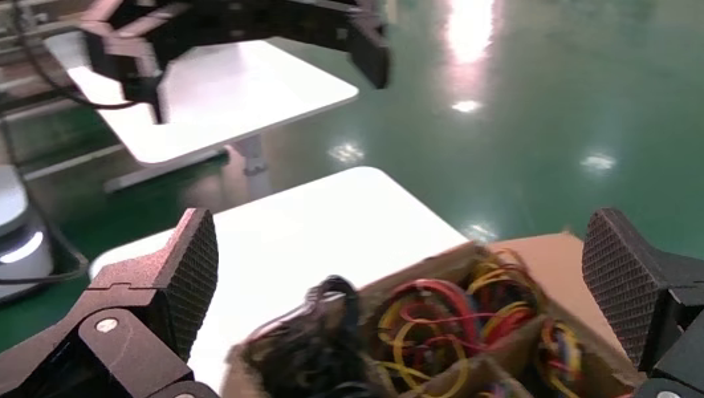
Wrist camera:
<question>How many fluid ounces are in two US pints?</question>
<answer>There are 32 US fluid ounces in two US pints.</answer>
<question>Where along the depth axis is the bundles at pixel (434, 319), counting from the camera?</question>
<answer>0.47m</answer>
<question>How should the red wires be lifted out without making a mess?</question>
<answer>Grip them gently and lift slowly so they don't snag or pull on the other wires.</answer>
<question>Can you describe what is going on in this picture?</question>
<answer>A gripper's two dark textured fingers are open above a divided cardboard box holding tangled wires in black, red and yellow. White tables stand on a shiny green floor, and another dark mechanical arm part is blurred near the top.</answer>
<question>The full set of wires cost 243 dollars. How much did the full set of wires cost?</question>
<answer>The full set of wires cost 243 dollars.</answer>
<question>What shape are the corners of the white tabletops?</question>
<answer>Rounded</answer>
